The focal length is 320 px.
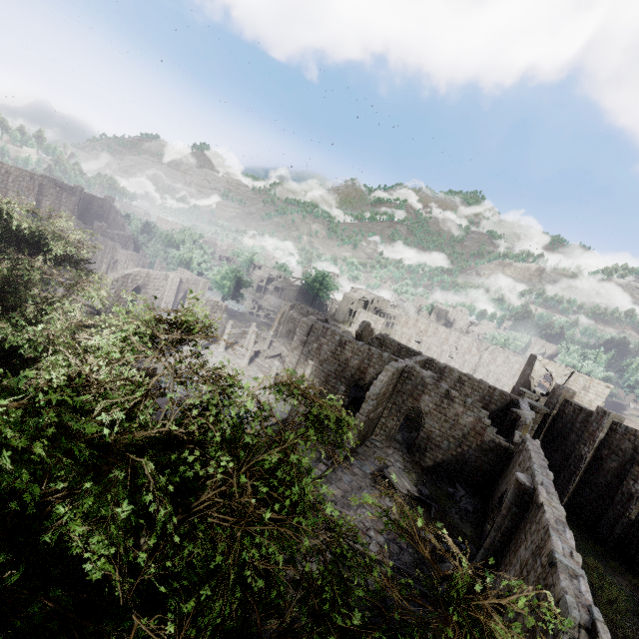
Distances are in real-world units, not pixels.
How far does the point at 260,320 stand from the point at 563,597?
58297mm

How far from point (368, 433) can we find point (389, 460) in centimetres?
250

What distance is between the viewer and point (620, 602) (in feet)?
56.4

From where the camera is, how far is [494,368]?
65062mm

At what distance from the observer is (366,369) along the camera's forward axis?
2823 centimetres

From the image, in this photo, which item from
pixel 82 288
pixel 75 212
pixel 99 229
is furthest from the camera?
pixel 99 229

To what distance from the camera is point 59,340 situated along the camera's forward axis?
766cm

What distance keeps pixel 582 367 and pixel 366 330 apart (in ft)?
191

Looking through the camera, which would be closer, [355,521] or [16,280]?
[16,280]

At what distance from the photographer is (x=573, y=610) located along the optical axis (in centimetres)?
714

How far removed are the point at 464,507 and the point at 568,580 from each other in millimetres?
14237

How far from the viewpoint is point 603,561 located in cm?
2031

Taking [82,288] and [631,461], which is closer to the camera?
[82,288]

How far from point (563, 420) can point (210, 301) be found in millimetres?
35368

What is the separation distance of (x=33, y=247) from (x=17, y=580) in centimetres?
1613

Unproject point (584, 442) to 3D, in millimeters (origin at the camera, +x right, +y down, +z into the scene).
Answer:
(21533, 10016, 25953)

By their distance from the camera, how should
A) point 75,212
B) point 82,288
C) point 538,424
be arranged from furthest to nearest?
point 75,212, point 538,424, point 82,288

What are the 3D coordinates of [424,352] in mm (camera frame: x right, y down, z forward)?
(24253, 7701, 73562)

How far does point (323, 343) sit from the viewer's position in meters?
30.5

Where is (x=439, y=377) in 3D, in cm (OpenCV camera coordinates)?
(1286, 624, 3416)

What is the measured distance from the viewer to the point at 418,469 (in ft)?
81.0

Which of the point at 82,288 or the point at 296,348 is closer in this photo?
the point at 82,288

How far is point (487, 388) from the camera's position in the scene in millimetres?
31844
